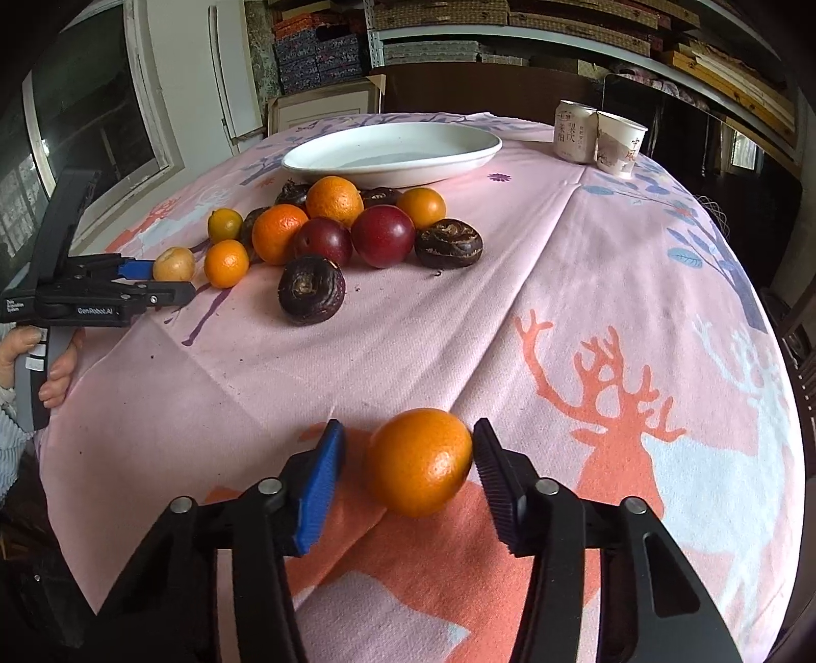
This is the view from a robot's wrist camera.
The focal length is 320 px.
If a pointer landed on the lone orange at column 417, row 462 when it was meant for the paper cup, which direction would correct it, left or right?
Right

Suppose the arm on whichever side of the frame is closer handles the paper cup. Is that the left-side arm?
No

